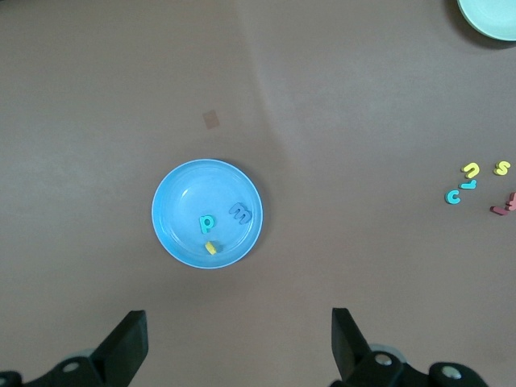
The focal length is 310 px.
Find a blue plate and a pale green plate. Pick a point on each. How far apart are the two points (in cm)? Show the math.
Blue plate: at (182, 201), depth: about 57.2 cm
Pale green plate: at (492, 17), depth: about 52.1 cm
Offset in the image plane: about 61.3 cm
Depth offset = 57.2 - 52.1 = 5.1 cm
Total distance = sqrt(offset in the image plane^2 + depth offset^2) = sqrt(61.3^2 + 5.1^2) = 61.5 cm
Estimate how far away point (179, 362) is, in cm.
61.7
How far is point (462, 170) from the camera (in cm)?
55.7
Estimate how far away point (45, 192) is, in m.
0.581
